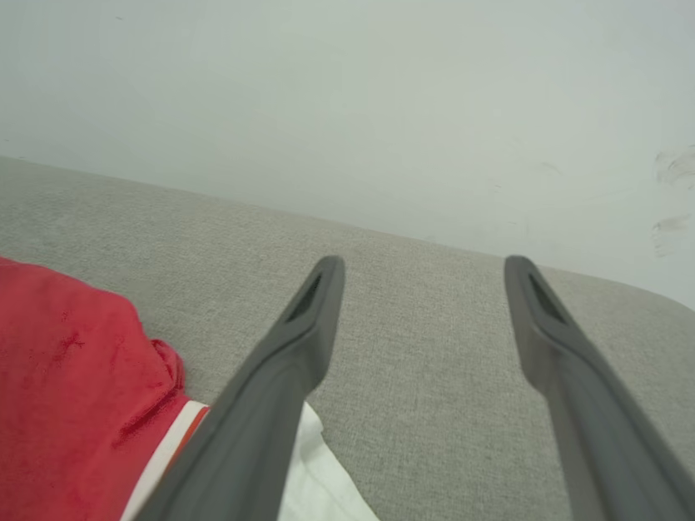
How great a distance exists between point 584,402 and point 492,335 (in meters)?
0.27

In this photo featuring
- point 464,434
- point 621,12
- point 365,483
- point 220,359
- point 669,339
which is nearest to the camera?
point 365,483

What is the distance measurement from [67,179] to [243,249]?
269mm

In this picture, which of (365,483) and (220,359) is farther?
(220,359)

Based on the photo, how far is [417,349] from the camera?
0.966 ft

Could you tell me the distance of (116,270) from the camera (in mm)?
345

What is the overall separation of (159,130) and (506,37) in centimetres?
55.2

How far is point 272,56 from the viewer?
58.7cm

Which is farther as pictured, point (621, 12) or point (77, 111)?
point (77, 111)

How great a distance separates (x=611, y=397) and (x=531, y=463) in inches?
7.99

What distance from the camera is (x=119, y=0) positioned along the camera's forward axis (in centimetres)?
61.2

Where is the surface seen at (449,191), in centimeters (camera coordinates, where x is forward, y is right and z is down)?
(60.8, 15.8, -10.7)

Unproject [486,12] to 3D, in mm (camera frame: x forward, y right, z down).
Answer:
(478, 174, -317)

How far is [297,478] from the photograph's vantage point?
0.21 m

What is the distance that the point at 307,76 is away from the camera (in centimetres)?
58.6

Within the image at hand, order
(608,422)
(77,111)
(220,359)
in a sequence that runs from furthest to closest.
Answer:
(77,111), (220,359), (608,422)

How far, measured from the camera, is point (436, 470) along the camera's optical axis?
221 mm

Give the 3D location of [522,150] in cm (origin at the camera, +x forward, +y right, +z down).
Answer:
(54.6, 25.1, -16.0)

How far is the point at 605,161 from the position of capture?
518 mm

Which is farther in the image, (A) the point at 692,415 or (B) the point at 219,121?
(B) the point at 219,121

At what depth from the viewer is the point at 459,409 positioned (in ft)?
0.83

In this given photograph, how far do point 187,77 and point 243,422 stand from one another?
0.68 meters

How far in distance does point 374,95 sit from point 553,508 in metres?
0.53
